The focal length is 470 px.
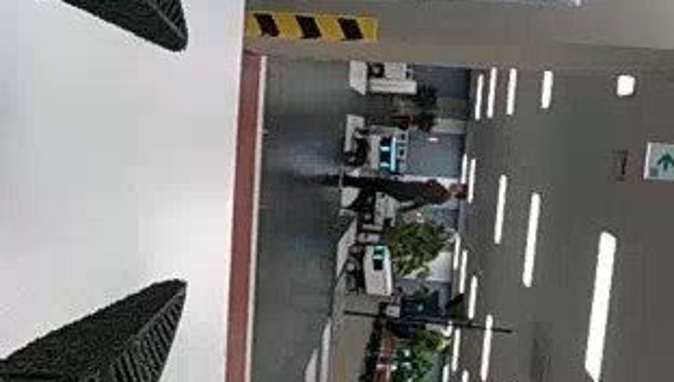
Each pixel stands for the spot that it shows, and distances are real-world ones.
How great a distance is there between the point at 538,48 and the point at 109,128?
204.7 cm

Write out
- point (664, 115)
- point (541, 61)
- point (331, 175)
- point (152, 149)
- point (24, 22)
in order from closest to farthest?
point (24, 22)
point (152, 149)
point (541, 61)
point (664, 115)
point (331, 175)

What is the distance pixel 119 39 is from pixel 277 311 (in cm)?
383.4

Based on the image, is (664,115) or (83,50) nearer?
(83,50)

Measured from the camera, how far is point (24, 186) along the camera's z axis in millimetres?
264

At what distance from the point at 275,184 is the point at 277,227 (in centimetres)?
37.1

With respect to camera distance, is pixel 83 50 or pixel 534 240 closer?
pixel 83 50

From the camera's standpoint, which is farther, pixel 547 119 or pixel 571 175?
pixel 547 119

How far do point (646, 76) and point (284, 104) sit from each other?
242.8cm

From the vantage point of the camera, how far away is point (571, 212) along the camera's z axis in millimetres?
4795

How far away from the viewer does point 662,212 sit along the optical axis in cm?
298.6

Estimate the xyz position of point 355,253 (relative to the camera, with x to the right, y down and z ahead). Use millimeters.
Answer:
(332, 1056, 8029)

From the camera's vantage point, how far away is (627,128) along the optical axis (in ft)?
11.674

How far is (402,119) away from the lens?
1136.8cm

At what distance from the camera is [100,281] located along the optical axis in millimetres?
339

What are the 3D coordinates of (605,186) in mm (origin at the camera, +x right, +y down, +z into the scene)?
(2372, -35, 3944)

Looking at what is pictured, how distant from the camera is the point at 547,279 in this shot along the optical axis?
544.7 cm

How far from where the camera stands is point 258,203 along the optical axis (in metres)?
3.278

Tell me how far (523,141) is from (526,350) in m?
3.122

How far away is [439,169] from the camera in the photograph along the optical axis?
436.01 inches

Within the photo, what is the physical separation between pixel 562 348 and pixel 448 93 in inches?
293.58

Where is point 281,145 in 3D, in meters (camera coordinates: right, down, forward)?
(-0.420, -0.358, 3.686)

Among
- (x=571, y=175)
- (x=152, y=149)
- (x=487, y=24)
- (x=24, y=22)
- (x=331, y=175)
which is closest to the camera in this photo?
(x=24, y=22)
